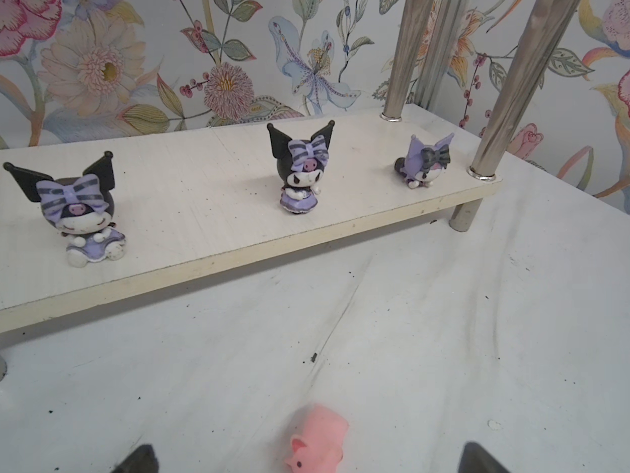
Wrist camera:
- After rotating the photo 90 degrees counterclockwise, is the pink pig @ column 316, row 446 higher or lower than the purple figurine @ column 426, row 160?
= lower
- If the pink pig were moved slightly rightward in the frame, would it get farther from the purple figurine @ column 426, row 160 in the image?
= no
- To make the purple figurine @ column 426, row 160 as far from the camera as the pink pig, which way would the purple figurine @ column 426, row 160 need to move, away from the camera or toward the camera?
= toward the camera
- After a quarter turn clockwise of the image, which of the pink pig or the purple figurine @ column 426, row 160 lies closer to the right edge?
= the purple figurine
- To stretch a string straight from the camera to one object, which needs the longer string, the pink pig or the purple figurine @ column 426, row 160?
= the purple figurine
